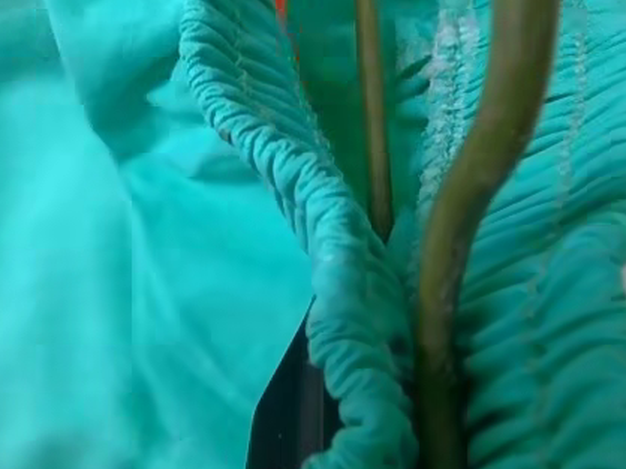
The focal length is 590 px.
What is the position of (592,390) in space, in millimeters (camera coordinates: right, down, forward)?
(27, 15, 57)

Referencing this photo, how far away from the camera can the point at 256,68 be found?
9.5 centimetres

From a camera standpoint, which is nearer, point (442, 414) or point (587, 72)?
point (442, 414)

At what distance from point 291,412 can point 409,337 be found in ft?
0.05

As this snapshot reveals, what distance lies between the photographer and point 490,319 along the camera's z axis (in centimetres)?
6.2

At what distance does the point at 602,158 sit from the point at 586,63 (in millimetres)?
19

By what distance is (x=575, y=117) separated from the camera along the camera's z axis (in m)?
0.07

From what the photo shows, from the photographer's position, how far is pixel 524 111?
0.06m

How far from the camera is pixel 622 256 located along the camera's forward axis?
0.224ft

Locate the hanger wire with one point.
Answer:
(488, 135)

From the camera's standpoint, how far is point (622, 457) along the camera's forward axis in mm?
53

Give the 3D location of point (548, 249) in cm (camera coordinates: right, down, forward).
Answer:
(2.6, 0.2, 6.5)

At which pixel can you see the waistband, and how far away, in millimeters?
[279,164], 79 millimeters

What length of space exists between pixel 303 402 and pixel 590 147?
45mm

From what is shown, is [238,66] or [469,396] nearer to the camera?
[469,396]

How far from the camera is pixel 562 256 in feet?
0.21

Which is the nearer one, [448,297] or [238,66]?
[448,297]

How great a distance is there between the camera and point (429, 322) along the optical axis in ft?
0.20

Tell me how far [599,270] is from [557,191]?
10mm
